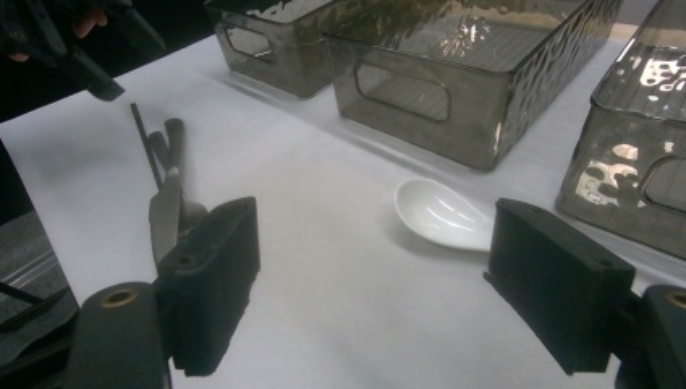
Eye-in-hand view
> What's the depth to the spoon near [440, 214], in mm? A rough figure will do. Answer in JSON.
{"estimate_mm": 224}
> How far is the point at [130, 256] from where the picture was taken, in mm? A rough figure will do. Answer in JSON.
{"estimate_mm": 244}
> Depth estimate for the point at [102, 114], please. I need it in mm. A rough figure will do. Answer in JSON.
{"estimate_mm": 399}
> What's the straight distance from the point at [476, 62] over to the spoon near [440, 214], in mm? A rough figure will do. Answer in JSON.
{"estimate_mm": 216}
